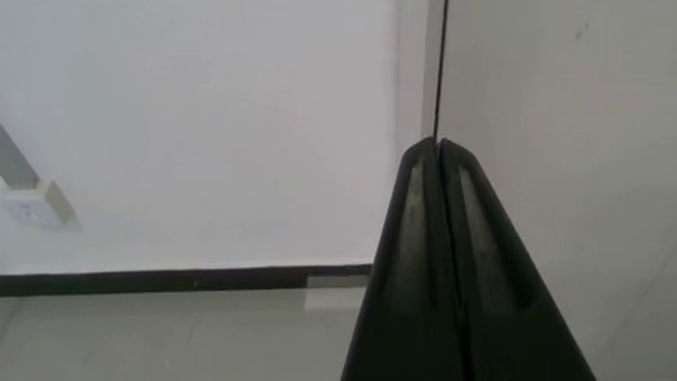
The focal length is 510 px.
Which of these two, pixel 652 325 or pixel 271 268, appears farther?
pixel 271 268

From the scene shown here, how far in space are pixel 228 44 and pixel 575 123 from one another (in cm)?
40.9

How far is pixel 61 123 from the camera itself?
26.59 inches

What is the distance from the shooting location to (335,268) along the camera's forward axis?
2.902 feet

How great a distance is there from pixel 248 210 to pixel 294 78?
0.833ft

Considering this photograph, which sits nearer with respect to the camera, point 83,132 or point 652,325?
point 652,325

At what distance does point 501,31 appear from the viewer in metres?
0.266

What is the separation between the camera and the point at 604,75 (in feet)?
0.943

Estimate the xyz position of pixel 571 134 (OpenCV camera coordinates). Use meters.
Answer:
(0.156, -0.037, 0.322)

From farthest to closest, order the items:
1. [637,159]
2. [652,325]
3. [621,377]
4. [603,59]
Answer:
[621,377] → [652,325] → [637,159] → [603,59]

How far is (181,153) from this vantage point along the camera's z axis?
0.706m

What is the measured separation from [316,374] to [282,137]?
0.403m

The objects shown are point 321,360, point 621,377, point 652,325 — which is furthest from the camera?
point 321,360

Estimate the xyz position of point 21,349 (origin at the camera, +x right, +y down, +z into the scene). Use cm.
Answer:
(-52.3, 26.3, 89.4)

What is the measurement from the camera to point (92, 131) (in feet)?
2.238

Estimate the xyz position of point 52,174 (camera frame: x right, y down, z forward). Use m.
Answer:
(-0.396, -0.022, 0.740)

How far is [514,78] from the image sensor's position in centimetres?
28.9

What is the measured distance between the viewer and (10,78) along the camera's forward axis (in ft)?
2.064

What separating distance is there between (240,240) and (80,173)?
247mm

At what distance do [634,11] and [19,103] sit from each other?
0.681 meters

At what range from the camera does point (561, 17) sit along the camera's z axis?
25.9 centimetres

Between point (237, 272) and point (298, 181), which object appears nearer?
point (298, 181)

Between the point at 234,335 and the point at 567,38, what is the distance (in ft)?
2.502
